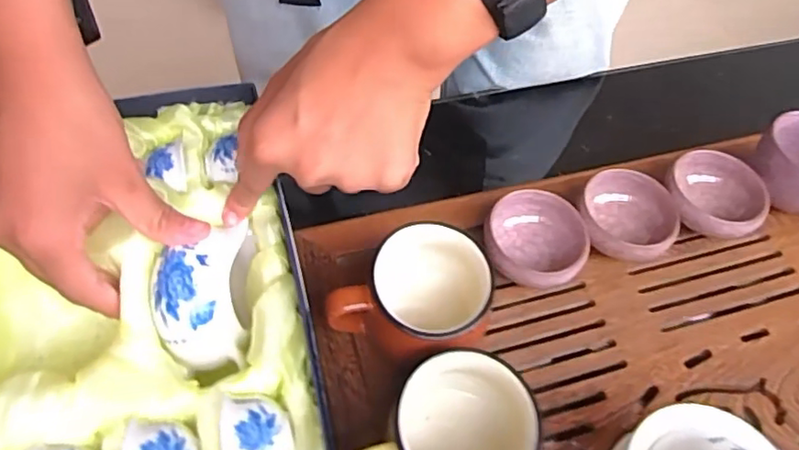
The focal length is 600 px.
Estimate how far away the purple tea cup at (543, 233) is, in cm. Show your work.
Endpoints: (483, 237), (589, 238)
Physical span: about 6.9 cm
Apparent span = sqrt((589 - 483)^2 + (238 - 237)^2) = 106 px
Distance from the camera = focal length * physical span / apparent span = 600 * 6.9 / 106 = 39.1 cm
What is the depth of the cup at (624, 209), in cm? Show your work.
Endpoints: (582, 215), (680, 216)
Physical span: about 6.7 cm
Apparent span = sqrt((680 - 582)^2 + (216 - 215)^2) = 98 px
Distance from the camera = focal length * physical span / apparent span = 600 * 6.7 / 98 = 41.0 cm
